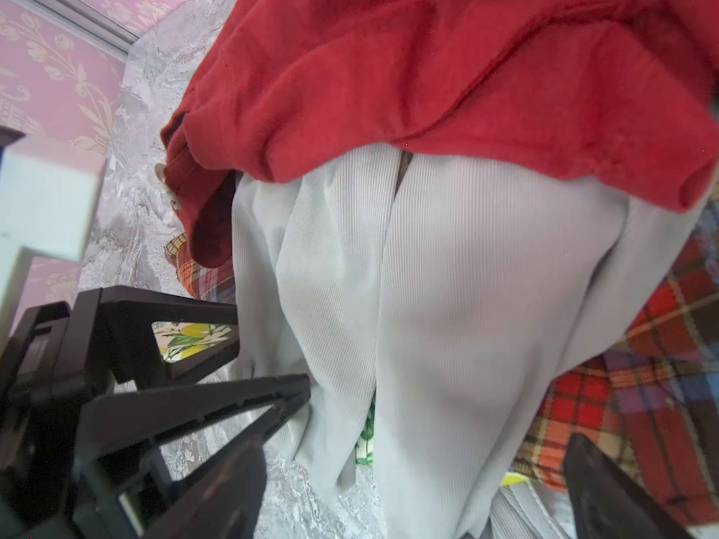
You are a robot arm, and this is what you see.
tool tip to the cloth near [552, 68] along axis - 4.7 cm
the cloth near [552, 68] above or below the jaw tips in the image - Above
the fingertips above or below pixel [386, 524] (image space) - Above
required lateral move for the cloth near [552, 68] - Right
